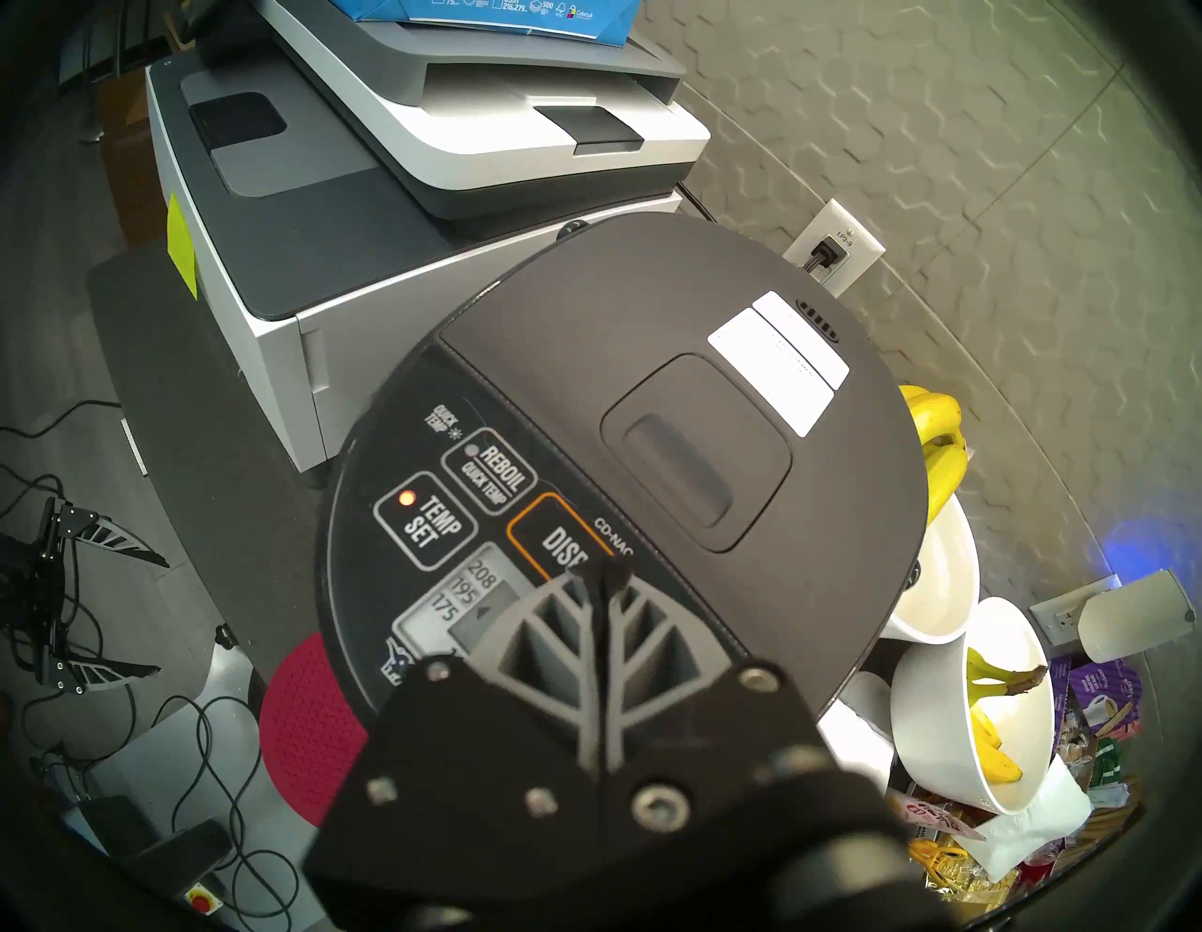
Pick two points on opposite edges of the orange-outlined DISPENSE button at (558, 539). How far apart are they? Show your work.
Real size ≈ 1.8 cm
Edge pixels: (532, 564), (581, 519)
Size in pixels = √((581 − 532)² + (564 − 519)²) = 67 px
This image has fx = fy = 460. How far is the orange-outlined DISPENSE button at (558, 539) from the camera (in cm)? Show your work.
Distance from the camera = focal length × real size / size in pixels = 460 × 1.8 / 67 = 12.4 cm
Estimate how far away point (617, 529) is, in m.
0.126
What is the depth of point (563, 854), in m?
0.046
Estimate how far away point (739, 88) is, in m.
0.420
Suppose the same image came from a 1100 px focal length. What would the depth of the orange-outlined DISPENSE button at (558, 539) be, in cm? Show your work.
Distance from the camera = focal length × real size / size in pixels = 1100 × 1.8 / 67 = 29.6 cm
